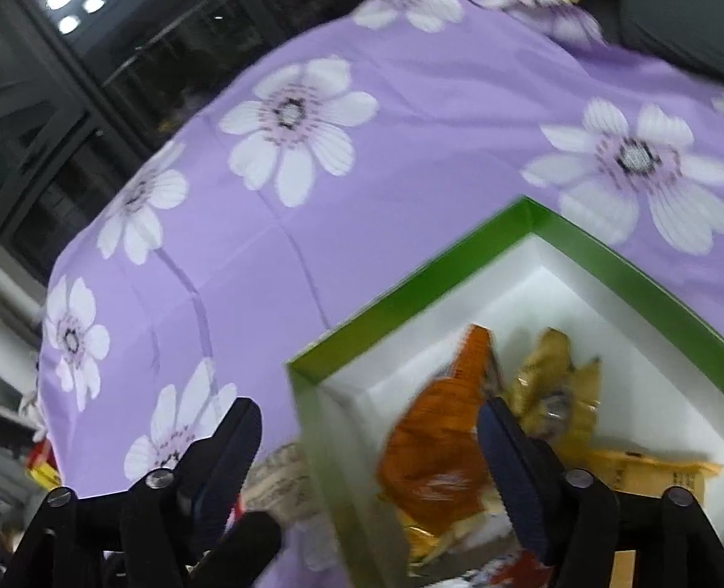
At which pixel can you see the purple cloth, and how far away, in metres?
[435,128], 0.453 metres

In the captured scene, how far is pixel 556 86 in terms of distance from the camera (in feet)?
1.286

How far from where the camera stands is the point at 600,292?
20.1 cm

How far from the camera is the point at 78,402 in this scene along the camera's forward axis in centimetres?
57.2

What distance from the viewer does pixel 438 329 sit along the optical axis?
26.6 cm

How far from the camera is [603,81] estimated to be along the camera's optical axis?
351 millimetres

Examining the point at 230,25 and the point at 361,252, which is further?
the point at 230,25

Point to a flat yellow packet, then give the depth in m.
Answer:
(657, 473), 0.122 m

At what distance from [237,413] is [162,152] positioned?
66.5 centimetres

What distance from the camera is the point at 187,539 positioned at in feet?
0.207

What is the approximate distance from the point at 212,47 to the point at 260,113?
708mm

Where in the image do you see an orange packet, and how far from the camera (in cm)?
(435,448), 16.7 cm

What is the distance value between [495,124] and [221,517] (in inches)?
18.61

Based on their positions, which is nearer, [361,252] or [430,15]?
[361,252]

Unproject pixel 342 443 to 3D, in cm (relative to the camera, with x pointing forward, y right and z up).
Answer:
(23.4, -1.3, -9.7)

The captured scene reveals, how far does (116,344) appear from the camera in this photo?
55.2 cm

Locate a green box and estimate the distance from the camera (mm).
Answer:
(645, 283), 148 mm

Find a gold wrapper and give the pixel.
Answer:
(558,375)

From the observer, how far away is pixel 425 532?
0.528 feet

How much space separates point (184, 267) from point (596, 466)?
558 millimetres

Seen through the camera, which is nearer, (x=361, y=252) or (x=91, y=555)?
(x=91, y=555)

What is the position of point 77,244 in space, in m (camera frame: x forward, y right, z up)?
(0.596, -0.565, 0.102)
